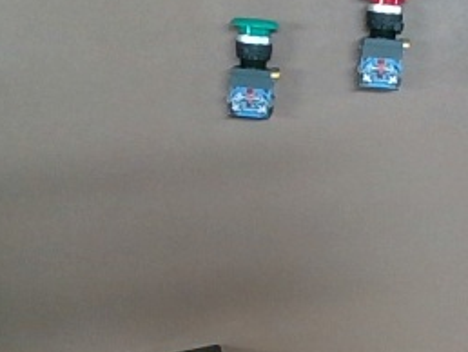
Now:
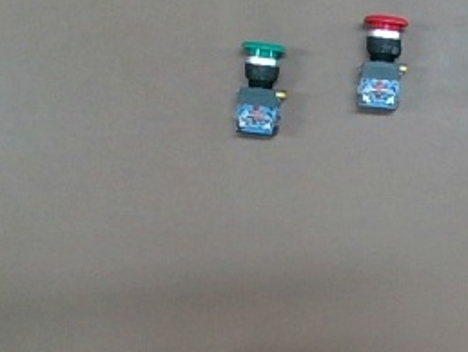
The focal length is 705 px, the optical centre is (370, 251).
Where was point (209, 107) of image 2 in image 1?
[199, 88]
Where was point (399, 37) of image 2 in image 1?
[401, 11]
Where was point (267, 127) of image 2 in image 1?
[262, 111]
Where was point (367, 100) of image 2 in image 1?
[368, 80]
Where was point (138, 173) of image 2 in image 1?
[125, 159]
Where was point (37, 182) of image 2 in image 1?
[15, 170]
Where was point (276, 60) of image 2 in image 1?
[269, 38]
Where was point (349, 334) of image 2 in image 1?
[351, 317]
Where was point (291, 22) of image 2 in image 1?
out of view
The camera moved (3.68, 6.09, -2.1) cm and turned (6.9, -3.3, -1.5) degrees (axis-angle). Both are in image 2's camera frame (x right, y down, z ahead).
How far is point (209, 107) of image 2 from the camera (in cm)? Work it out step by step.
Match in image 1: (199, 88)
Lens distortion: small
Without the rotation = (199, 88) rotated by (-6.9, 3.3, 1.5) degrees = (248, 173)
Disparity in y = 173 − 107 = 66 px
Pixels from centre = 173 − 251 = -78 px
Depth = (focal length × move down − pixels from centre × move ahead) ÷ disparity = (705 × 6.09 − (-78) × (-2.1)) ÷ 66 = (4293.45 − 163.8) ÷ 66 = 4129.65 ÷ 66 = 62.6 cm
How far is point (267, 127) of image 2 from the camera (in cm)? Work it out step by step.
Match in image 1: (262, 111)
Lens distortion: small
Without the rotation = (262, 111) rotated by (-6.9, 3.3, 1.5) degrees = (307, 196)
Disparity in y = 196 − 127 = 69 px
Pixels from centre = 196 − 251 = -55 px
Depth = (focal length × move down − pixels from centre × move ahead) ÷ disparity = (705 × 6.09 − (-55) × (-2.1)) ÷ 69 = (4293.45 − 115.5) ÷ 69 = 4177.95 ÷ 69 = 60.5 cm
